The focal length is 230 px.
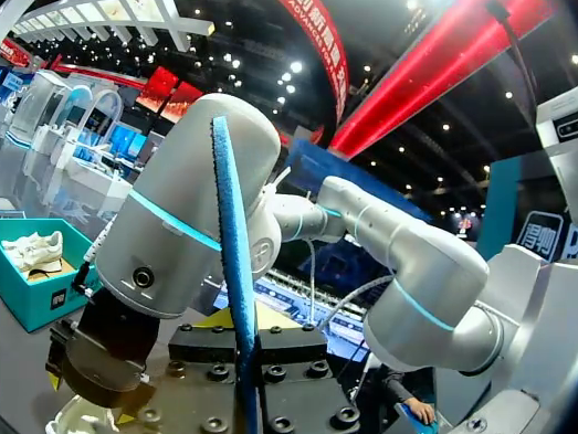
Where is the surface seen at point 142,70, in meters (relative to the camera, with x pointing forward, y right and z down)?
(5.429, -4.622, -4.922)

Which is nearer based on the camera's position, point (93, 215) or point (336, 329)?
point (336, 329)

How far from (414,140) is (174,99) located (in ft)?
21.51

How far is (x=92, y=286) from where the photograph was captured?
1.523 ft

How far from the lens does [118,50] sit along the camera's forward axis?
177.26 inches

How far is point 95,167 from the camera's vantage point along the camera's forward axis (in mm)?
3805

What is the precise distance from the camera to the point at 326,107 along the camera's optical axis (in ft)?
17.40

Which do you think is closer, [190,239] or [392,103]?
[190,239]

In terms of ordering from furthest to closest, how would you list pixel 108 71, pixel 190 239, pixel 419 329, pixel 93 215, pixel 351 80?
pixel 108 71
pixel 351 80
pixel 93 215
pixel 419 329
pixel 190 239

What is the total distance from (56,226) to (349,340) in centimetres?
262.4

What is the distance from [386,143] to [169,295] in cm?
609.9

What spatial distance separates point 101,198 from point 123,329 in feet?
16.92

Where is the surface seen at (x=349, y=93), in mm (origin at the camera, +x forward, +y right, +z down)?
(4541, 1413, -2701)

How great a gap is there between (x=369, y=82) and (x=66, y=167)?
22.032 ft

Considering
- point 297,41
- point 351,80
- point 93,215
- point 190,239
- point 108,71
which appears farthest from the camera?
point 108,71

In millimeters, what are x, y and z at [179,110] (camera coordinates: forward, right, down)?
(5690, -3044, -3082)

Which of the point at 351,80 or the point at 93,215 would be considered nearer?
the point at 93,215

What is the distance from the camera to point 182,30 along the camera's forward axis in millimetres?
3509

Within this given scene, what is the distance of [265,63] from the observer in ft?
15.01

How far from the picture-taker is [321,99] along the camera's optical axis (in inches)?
199.06

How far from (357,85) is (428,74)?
2228 millimetres

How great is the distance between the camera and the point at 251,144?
0.543ft

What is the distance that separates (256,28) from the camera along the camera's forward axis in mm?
3611
